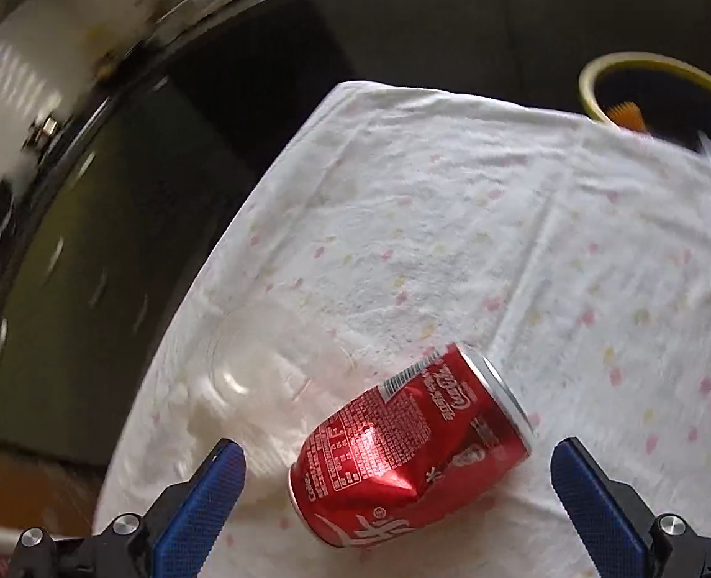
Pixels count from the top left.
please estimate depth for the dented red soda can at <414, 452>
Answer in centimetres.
Roughly 14.7 centimetres.
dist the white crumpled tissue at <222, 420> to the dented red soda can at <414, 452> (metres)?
About 0.132 metres.
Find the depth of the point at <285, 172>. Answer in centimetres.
It's roughly 33.9 centimetres from the lens.
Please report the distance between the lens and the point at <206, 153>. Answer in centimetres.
Close to 136.6 centimetres.
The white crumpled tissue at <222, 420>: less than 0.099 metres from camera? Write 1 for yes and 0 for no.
0
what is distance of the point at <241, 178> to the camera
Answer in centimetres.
That's 147.2 centimetres.
